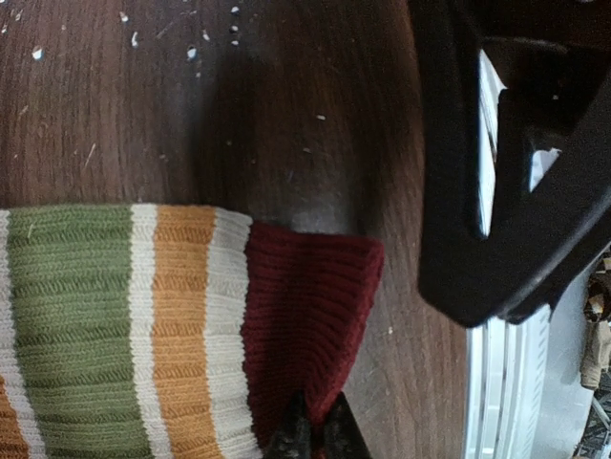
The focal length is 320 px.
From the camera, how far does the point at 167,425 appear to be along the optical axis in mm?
73

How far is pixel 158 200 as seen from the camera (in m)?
0.079

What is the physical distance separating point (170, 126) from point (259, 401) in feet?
0.275

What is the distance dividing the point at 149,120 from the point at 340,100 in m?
0.067

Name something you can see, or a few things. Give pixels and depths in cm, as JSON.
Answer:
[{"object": "striped sock", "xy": [143, 325], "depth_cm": 7.2}]

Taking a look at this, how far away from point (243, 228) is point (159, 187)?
0.087ft

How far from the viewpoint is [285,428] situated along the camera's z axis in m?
0.070

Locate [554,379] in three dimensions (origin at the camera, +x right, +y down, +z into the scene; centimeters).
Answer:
(25.1, 14.6, 25.0)

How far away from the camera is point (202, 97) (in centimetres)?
8.5

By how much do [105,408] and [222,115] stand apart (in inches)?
3.52

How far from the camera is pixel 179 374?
0.251 feet

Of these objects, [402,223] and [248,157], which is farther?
[402,223]

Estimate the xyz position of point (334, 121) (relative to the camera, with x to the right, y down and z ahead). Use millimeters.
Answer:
(7, -42, 109)

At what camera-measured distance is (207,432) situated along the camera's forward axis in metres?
0.079

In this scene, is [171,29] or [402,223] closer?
[171,29]

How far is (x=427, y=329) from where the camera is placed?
13.5 cm

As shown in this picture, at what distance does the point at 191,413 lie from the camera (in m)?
0.077

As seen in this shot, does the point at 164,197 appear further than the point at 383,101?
No
